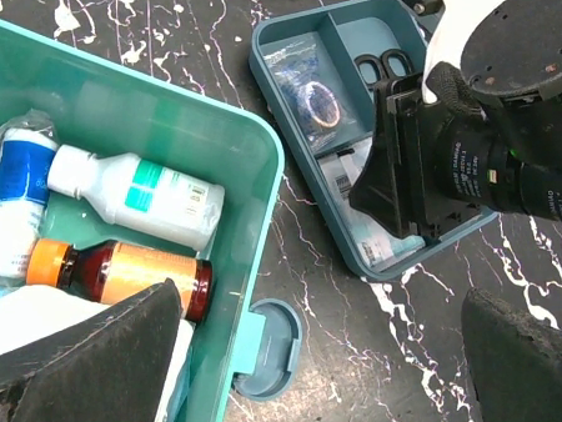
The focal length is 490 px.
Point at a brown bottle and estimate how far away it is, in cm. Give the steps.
Pixel: (109, 271)
Edge pixels: (31, 254), (209, 294)
Size in pixels = √((209 - 31)² + (294 - 254)²) = 182 px
Real size ≈ 9.9 cm
Depth = focal length · real size / size in pixels = 490 · 9.9 / 182 = 26.7 cm
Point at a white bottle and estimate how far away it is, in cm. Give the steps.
Pixel: (136, 194)
Edge pixels: (51, 165), (217, 220)
Size in pixels = √((217 - 51)² + (220 - 165)²) = 175 px
Real size ≈ 10.0 cm
Depth = focal length · real size / size in pixels = 490 · 10.0 / 175 = 28.0 cm
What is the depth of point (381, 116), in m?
0.289
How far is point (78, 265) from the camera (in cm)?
27.5
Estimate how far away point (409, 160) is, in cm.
28.8
